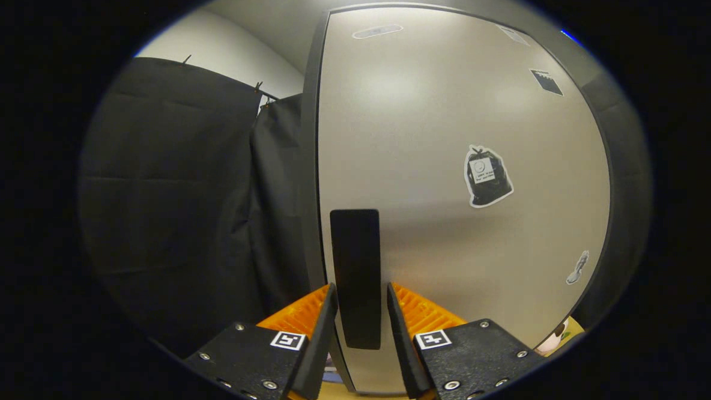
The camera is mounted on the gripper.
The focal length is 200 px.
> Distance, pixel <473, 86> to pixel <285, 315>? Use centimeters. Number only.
25.6
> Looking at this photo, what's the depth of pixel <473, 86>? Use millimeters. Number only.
129
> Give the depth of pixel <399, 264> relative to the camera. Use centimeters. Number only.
14.5
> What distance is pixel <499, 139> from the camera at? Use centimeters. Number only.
12.6
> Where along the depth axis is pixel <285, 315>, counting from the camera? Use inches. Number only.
3.4
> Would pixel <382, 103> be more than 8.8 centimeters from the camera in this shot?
Yes
